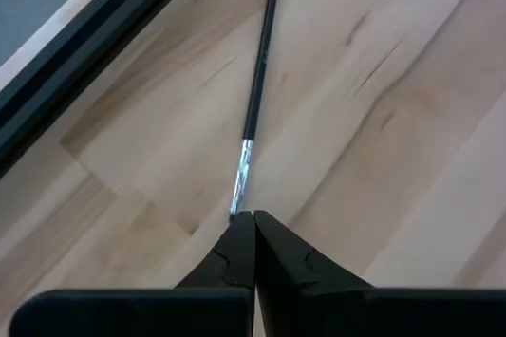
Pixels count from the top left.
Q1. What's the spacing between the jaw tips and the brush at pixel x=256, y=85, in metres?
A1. 0.092

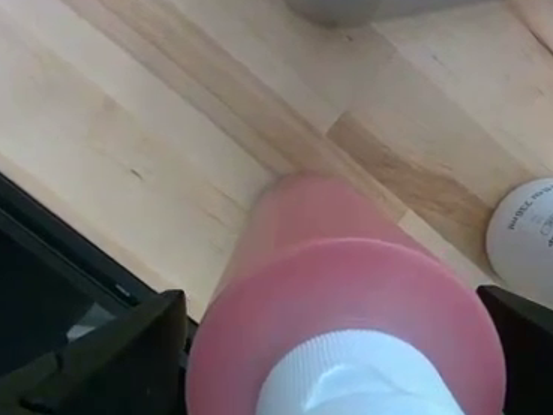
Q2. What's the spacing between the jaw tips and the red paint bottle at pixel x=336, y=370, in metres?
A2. 0.051

